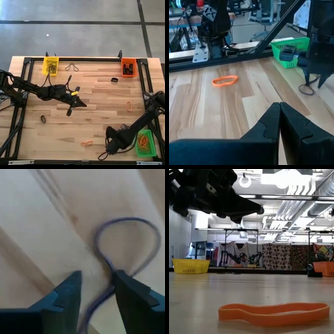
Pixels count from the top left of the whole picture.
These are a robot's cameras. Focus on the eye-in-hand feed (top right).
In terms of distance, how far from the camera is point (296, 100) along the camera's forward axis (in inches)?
13.51

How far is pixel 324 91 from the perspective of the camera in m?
0.36

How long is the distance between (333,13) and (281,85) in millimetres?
205

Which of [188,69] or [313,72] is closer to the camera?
[313,72]

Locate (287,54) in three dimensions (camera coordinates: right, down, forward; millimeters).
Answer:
(86, -65, 340)

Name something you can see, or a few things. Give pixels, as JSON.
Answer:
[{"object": "green basket", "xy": [291, 46]}]

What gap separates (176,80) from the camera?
0.47 m

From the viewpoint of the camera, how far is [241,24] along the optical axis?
3.65 m

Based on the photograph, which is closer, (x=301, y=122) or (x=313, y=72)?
(x=301, y=122)

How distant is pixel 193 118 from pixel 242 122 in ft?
0.35

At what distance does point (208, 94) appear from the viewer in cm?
39.4

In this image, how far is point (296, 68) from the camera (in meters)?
0.47

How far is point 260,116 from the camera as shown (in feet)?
1.02

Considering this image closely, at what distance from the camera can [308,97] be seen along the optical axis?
34.6 centimetres

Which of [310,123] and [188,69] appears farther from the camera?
[188,69]

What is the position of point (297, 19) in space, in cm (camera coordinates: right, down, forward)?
(108.2, -150.2, 341.4)

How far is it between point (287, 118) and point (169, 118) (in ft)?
1.08

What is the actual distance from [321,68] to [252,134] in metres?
0.26
